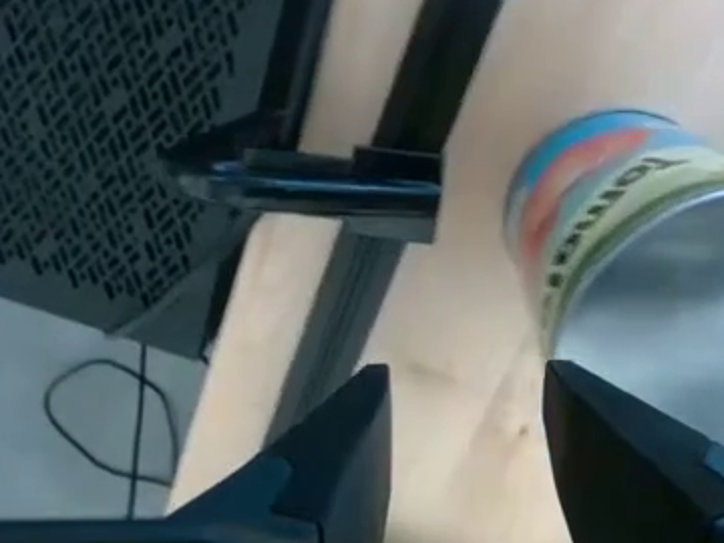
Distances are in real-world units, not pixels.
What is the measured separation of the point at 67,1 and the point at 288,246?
364 millimetres

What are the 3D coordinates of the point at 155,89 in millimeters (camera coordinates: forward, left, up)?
(484, 149, 132)

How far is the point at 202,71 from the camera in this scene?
1.558 ft

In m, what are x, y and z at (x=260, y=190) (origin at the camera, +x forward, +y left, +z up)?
(0.169, 0.026, 0.021)

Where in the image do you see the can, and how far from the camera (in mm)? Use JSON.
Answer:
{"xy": [722, 302], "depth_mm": 105}

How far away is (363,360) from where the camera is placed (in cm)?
22.7

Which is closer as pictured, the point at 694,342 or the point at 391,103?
the point at 694,342

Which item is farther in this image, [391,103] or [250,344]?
[250,344]

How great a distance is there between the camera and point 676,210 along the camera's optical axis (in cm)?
9.9

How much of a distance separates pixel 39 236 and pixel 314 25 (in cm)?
43.3

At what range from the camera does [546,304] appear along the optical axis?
0.118 meters

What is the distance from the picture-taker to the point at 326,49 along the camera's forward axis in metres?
0.190

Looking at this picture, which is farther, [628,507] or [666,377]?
[666,377]

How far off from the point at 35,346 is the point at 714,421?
1399mm

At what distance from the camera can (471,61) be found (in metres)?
0.172

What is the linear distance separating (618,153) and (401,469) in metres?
0.147

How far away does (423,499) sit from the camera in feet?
0.800

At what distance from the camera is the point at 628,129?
161 mm
